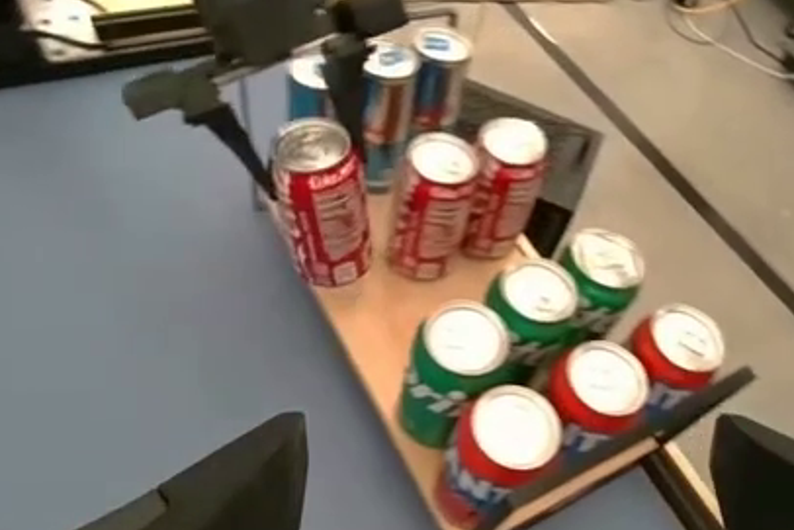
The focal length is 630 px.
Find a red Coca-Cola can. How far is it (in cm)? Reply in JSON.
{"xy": [317, 167], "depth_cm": 42.6}
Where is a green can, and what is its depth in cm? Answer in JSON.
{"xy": [460, 349], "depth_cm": 40.4}
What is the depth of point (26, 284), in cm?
55.2
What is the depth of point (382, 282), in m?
0.571
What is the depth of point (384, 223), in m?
0.607
